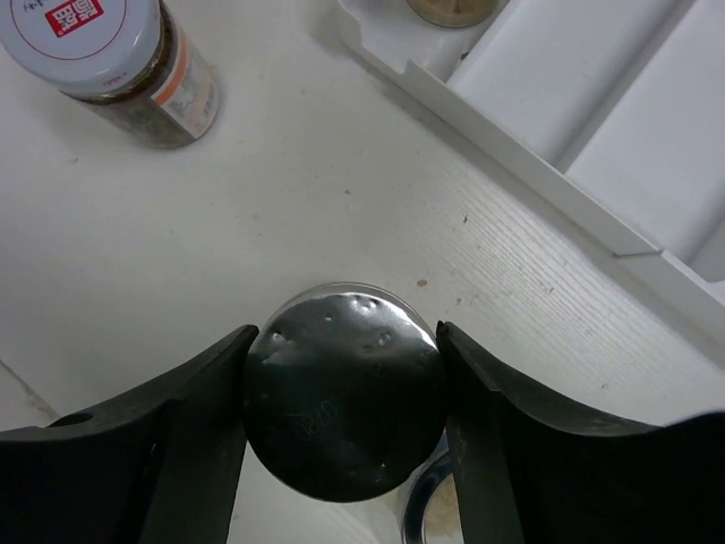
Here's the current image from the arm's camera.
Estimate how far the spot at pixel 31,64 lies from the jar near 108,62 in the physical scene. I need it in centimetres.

2.9 cm

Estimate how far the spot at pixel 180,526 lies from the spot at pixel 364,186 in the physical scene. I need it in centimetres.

21.1 cm

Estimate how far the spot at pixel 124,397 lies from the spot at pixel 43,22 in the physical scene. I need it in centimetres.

16.4 cm

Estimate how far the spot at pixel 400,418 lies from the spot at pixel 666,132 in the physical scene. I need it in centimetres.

26.7 cm

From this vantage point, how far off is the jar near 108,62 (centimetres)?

17.1 cm

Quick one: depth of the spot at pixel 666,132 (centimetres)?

27.1 cm

